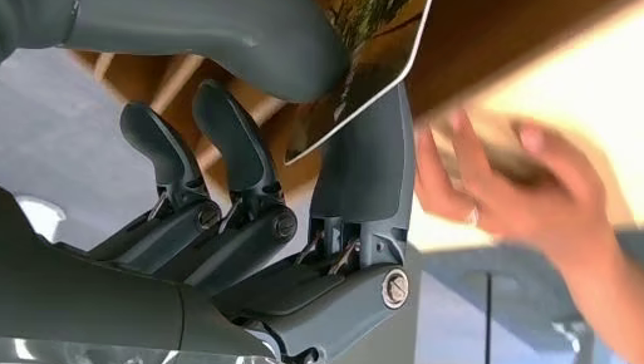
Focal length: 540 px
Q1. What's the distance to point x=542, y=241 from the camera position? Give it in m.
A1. 0.401

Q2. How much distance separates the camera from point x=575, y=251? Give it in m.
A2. 0.402

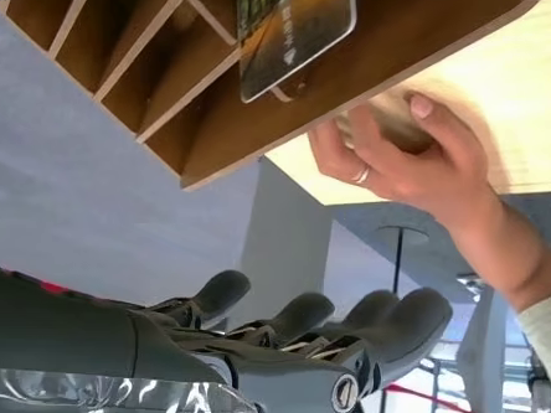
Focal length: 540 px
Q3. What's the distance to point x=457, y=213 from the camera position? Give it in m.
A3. 0.451

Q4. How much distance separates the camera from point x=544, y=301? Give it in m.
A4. 0.491

